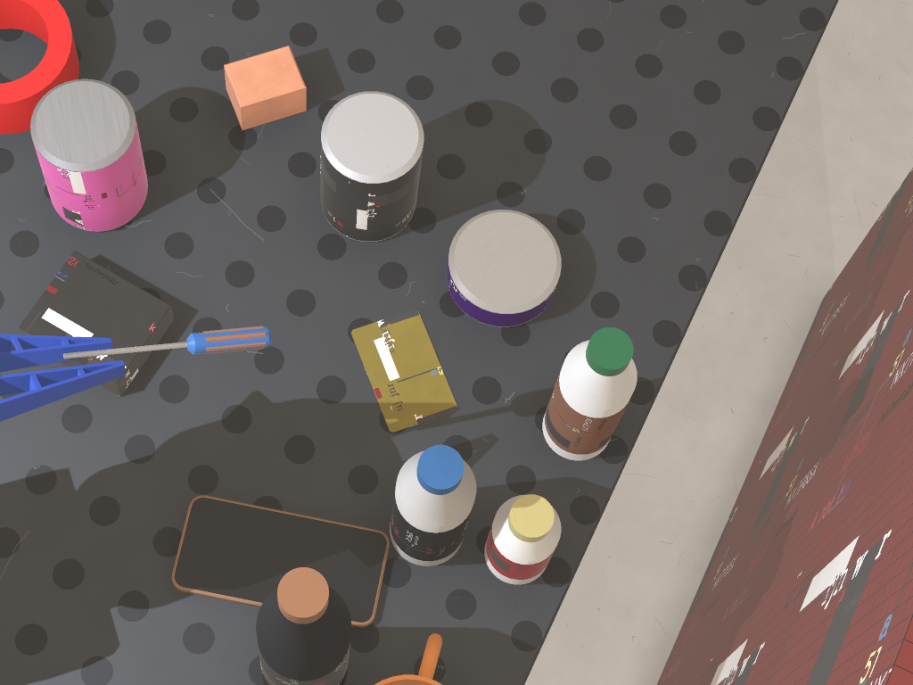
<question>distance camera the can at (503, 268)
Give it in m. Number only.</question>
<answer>1.4</answer>
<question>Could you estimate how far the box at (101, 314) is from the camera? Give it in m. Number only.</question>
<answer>1.3</answer>
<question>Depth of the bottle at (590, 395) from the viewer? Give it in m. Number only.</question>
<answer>1.2</answer>
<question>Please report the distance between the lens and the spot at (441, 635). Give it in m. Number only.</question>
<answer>1.3</answer>
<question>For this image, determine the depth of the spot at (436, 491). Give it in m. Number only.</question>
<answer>1.2</answer>
